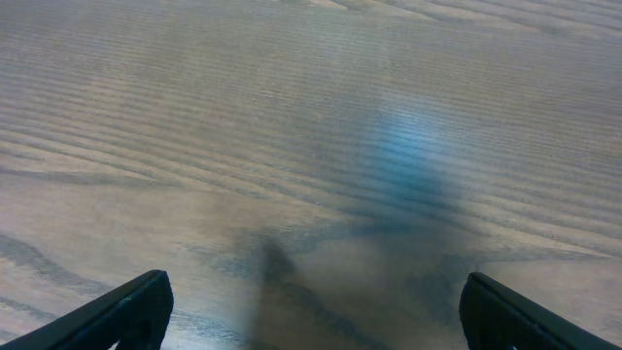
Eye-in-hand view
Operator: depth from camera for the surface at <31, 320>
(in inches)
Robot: 6.4
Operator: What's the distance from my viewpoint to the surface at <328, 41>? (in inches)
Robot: 9.8
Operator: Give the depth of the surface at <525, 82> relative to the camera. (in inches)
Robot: 9.0
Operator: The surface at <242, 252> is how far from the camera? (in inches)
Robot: 7.0
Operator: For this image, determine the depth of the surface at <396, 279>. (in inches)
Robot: 6.7
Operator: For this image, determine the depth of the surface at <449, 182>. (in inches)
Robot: 7.7
